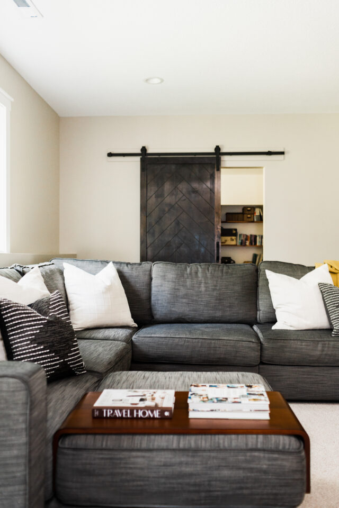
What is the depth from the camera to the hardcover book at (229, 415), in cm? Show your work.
Edges: (188, 415), (269, 415)
Real span parallel to the image plane ≈ 26.4 cm
Span in pixels = 269 − 188 = 81 px
Focal length ≈ 400 px
Depth = focal length × real span / span in pixels = 400 × 26.4 / 81 = 130.4 cm
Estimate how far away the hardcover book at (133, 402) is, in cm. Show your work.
Edges: (93, 404), (174, 404)
Real span parallel to the image plane ≈ 26.2 cm
Span in pixels = 174 − 93 = 81 px
Depth = focal length × real span / span in pixels = 400 × 26.2 / 81 = 129.4 cm
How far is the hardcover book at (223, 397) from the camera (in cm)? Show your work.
Edges: (187, 397), (268, 397)
Real span parallel to the image plane ≈ 27.2 cm
Span in pixels = 268 − 187 = 81 px
Depth = focal length × real span / span in pixels = 400 × 27.2 / 81 = 134.3 cm
